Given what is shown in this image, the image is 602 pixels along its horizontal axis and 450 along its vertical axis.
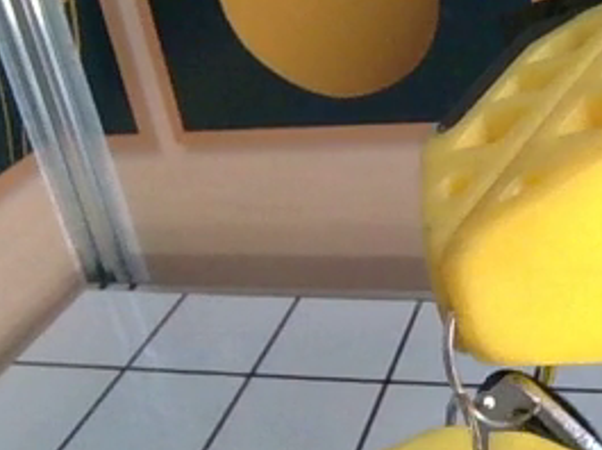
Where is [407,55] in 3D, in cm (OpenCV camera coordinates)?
(8.2, -13.1, 68.6)

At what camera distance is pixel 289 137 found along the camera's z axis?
75.9 cm

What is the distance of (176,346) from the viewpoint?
709 millimetres

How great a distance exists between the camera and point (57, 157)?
818 millimetres

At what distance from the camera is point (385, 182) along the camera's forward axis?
2.455ft

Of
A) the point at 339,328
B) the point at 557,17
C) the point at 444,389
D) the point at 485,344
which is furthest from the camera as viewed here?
the point at 339,328

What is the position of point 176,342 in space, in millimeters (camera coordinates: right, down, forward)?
(-91, 87, 715)

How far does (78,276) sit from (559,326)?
795mm

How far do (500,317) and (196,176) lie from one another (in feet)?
2.37

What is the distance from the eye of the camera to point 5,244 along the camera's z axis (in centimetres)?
78.3

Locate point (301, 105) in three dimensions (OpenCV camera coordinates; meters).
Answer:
(0.001, -0.098, 0.741)

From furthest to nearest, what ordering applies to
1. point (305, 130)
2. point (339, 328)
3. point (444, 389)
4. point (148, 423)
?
point (305, 130)
point (339, 328)
point (148, 423)
point (444, 389)

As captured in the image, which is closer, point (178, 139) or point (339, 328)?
point (339, 328)

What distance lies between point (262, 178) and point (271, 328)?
0.483 feet

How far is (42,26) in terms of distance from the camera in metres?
0.76

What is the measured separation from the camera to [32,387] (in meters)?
0.70

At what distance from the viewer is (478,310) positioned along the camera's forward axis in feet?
0.33

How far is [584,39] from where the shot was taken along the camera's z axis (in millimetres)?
130

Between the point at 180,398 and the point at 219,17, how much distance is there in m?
0.29

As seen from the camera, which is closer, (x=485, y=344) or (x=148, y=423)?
(x=485, y=344)

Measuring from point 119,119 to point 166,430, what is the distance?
300 millimetres

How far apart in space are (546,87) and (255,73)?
63.0cm

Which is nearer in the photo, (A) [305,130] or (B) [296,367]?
(B) [296,367]
